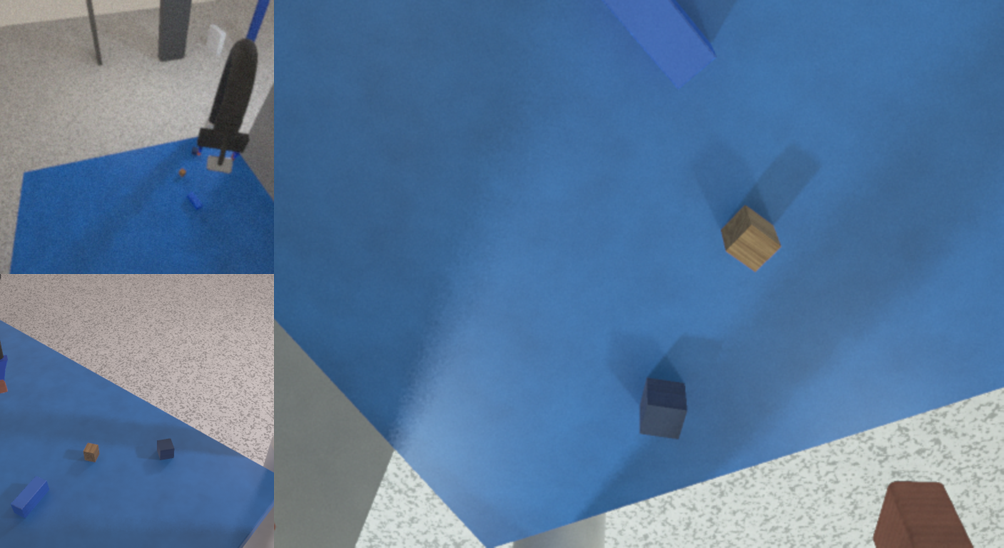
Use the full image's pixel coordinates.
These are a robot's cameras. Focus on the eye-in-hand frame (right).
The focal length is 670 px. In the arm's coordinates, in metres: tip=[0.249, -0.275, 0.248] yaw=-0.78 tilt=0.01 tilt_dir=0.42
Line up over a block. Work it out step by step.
Block: at (654, 19)
Spot straight below the gripper: (615, 44)
Error right in the image ~ 0.021 m
Error up in the image ~ 0.019 m
Image right, in the arm's axes = (cos(yaw), sin(yaw)) = (cos(-0.78), sin(-0.78)) = (0.711, -0.703)
Image up, in the arm's axes = (-sin(yaw), cos(yaw)) = (0.703, 0.711)
Move = error right * image right + error up * image up = 0.021 * (0.711, -0.703) + 0.019 * (0.703, 0.711) = (0.028, -0.001) m
Target = tip + move = (0.249, -0.275) + (0.028, -0.001) = (0.277, -0.276) m
Length of the move = sqrt(0.028**2 + (-0.001)**2) = 0.028 m
Lined up already (within 0.02 m)? 0.028 >= 0.02, so no
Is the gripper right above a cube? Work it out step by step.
Cube: at (662, 409)
Spot straight below the gripper: (615, 44)
Error right in the image ~ 0.031 m
Error up in the image ~ -0.241 m
Image right, in the arm's axes = (cos(yaw), sin(yaw)) = (cos(-0.78), sin(-0.78)) = (0.711, -0.703)
Image up, in the arm's axes = (-sin(yaw), cos(yaw)) = (0.703, 0.711)
Move = error right * image right + error up * image up = 0.031 * (0.711, -0.703) + (-0.241) * (0.703, 0.711) = (-0.147, -0.193) m
Target = tip + move = (0.249, -0.275) + (-0.147, -0.193) = (0.102, -0.468) m
Length of the move = sqrt((-0.147)**2 + (-0.193)**2) = 0.243 m
Lined up (within 0.02 m)? 0.243 >= 0.02, so no
